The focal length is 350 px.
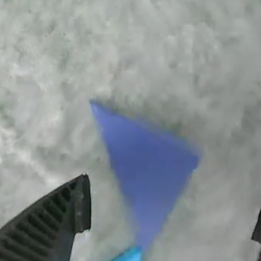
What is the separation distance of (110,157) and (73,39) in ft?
0.157

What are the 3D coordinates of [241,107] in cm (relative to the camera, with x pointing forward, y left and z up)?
(14.5, -4.5, 0.9)

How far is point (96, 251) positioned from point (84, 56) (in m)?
0.084

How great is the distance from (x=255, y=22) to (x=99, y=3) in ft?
0.196

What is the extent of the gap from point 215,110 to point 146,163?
3.6cm

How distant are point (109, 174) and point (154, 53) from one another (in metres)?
0.052

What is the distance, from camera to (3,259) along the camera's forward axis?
0.089m

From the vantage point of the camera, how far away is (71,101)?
13.6 centimetres

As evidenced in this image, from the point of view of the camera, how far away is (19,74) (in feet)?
0.432

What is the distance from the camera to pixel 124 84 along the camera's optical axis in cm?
13.7

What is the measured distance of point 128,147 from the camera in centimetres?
13.6

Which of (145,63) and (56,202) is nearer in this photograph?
(56,202)

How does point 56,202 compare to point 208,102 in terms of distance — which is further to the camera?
point 208,102

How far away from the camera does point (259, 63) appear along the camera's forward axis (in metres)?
0.142

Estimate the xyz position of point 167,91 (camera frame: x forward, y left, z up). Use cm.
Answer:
(14.0, -1.5, 1.5)

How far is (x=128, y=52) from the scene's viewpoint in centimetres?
13.5

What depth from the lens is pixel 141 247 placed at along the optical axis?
0.157 metres

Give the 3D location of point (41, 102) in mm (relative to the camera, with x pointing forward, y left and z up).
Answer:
(135, 34, 11)

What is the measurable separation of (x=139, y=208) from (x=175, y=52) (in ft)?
0.209

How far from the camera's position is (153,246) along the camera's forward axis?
0.157 meters

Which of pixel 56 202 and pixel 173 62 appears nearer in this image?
pixel 56 202
